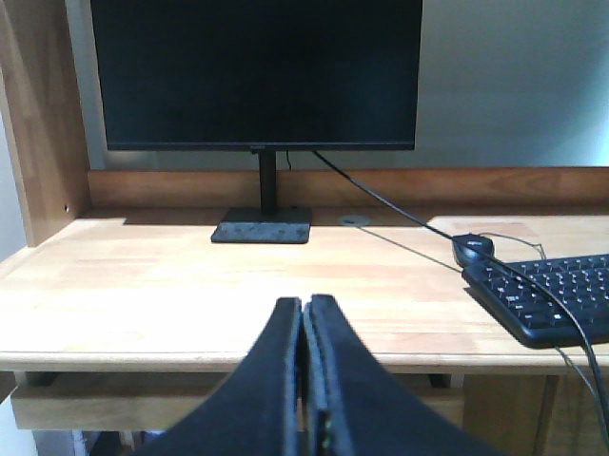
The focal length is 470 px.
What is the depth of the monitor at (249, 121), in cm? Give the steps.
Real size ≈ 53.0 cm
Edge pixels: (104, 121), (415, 121)
Apparent size = 415 - 104 = 311 px
Depth = focal length * real size / apparent size = 470 * 53.0 / 311 = 80.1 cm
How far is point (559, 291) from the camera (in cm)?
58.7
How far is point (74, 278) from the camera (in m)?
0.69
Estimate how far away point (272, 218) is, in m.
0.92
